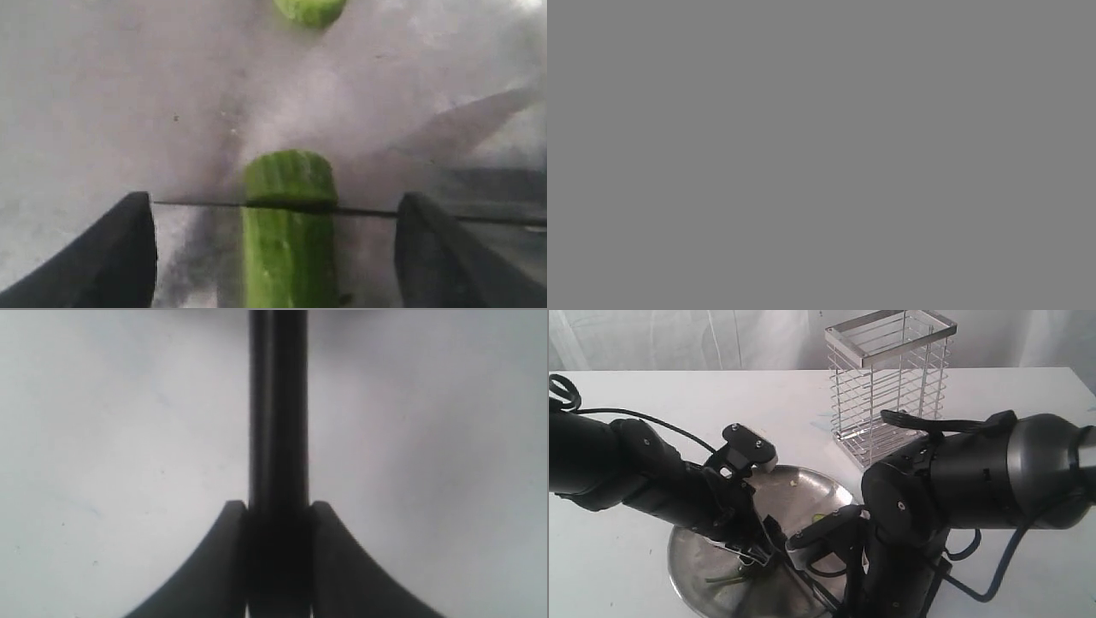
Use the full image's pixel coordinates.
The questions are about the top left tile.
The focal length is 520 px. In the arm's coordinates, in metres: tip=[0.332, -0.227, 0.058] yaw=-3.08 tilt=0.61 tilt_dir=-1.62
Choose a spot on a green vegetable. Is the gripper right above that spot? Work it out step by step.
Green vegetable: pixel (292, 272)
Where the gripper would land: (273, 229)
Error right in the picture ≈ 0.005 m
Error up in the picture ≈ -0.010 m
Picture right, in the arm's axes = (cos(yaw), sin(yaw)) = (cos(-3.08), sin(-3.08)) = (-0.998, -0.062)
Picture up, in the arm's axes = (-sin(yaw), cos(yaw)) = (0.062, -0.998)
Move = error right * picture right + error up * picture up = 0.005 * (-0.998, -0.062) + (-0.010) * (0.062, -0.998) = (-0.006, 0.010) m
Goal = tip + move = (0.332, -0.227) + (-0.006, 0.010) = (0.326, -0.217) m
Length of the move = sqrt((-0.006)^2 + 0.010^2) = 0.012 m
Lined up (within 0.02 m)? 0.012 < 0.02, so yes
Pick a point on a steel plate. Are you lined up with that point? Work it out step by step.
Steel plate: pixel (92, 73)
Where the gripper would land: (273, 229)
Error right in the picture ≈ -0.054 m
Error up in the picture ≈ 0.046 m
Picture right, in the arm's axes = (cos(yaw), sin(yaw)) = (cos(-3.08), sin(-3.08)) = (-0.998, -0.062)
Picture up, in the arm's axes = (-sin(yaw), cos(yaw)) = (0.062, -0.998)
Move = error right * picture right + error up * picture up = -0.054 * (-0.998, -0.062) + 0.046 * (0.062, -0.998) = (0.057, -0.043) m
Goal = tip + move = (0.332, -0.227) + (0.057, -0.043) = (0.389, -0.270) m
Length of the move = sqrt(0.057^2 + (-0.043)^2) = 0.071 m
Lined up (within 0.02 m)? 0.071 >= 0.02, so no
